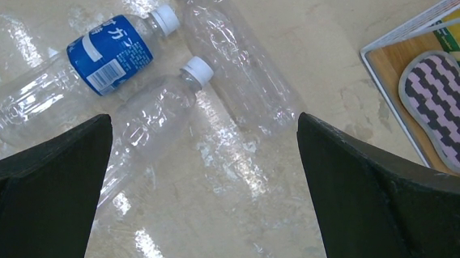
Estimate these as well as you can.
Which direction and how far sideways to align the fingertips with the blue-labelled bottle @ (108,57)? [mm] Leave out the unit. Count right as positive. -95
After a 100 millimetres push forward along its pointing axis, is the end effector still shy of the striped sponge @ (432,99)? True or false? True.
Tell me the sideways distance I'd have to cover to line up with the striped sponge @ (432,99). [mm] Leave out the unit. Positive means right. +267
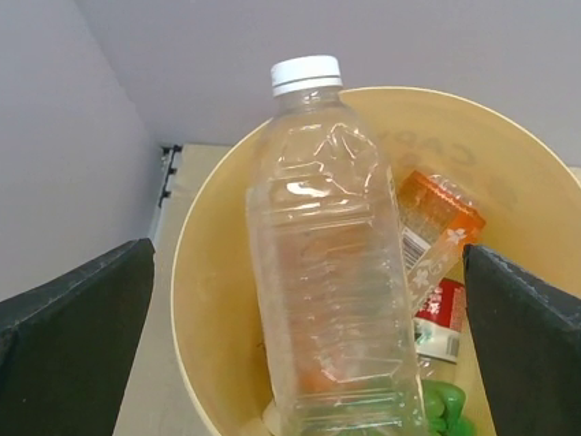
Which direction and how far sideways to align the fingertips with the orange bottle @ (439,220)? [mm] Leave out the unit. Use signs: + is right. +78
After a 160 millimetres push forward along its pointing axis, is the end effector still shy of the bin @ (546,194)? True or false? False.
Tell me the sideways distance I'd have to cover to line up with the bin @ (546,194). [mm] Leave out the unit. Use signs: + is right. +137
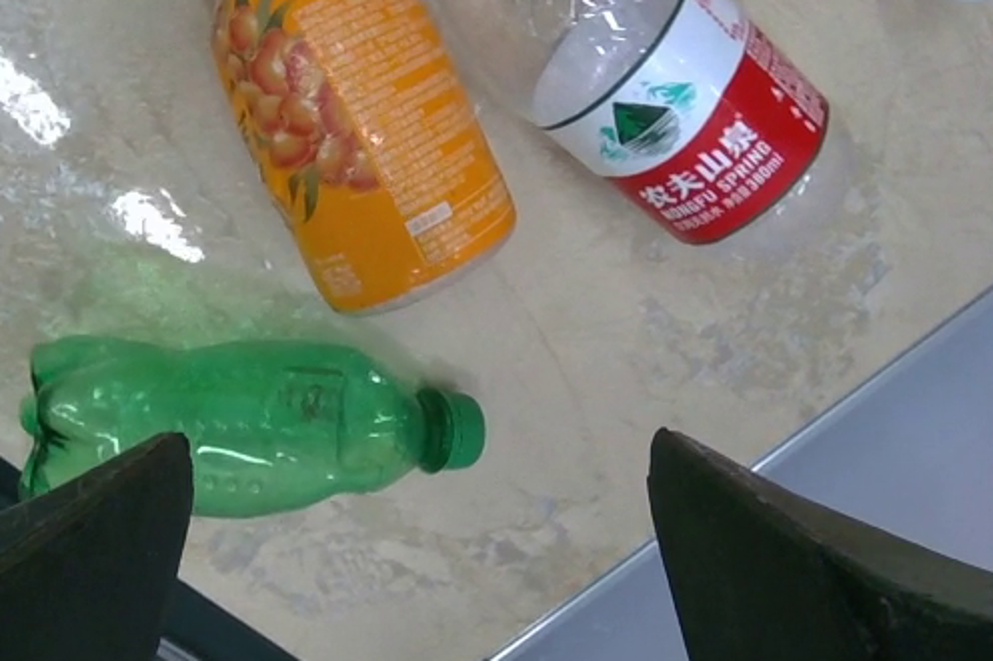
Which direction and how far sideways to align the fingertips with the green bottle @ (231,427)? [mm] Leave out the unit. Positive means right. -58
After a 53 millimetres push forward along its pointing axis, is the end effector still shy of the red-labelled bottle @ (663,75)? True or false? True.
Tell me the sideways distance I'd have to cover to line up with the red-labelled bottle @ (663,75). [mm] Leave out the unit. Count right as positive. +66
